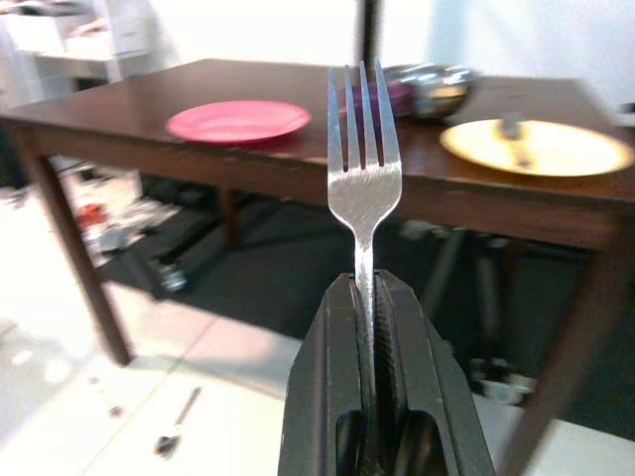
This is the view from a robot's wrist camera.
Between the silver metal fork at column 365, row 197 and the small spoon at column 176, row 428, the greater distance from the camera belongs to the small spoon.
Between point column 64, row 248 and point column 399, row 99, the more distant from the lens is point column 64, row 248.
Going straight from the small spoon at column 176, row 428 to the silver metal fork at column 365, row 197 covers 99.4 centimeters.
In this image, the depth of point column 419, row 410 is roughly 6.5 centimeters.
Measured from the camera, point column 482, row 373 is 94.9 centimeters away.
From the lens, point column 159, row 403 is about 98.0 centimeters away.
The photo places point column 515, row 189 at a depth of 43.8 centimeters.
